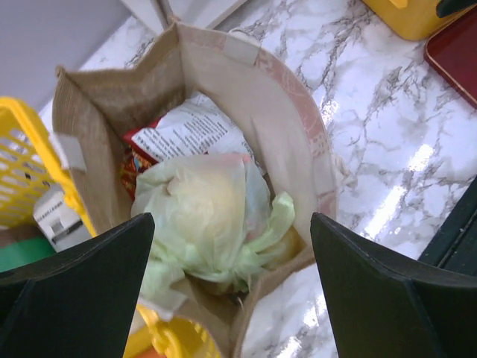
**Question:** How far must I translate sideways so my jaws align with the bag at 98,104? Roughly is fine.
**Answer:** 156 millimetres left

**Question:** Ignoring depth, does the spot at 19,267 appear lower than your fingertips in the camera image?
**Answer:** yes

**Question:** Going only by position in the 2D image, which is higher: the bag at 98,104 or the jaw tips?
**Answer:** the bag at 98,104

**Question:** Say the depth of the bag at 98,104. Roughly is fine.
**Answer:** 333 millimetres

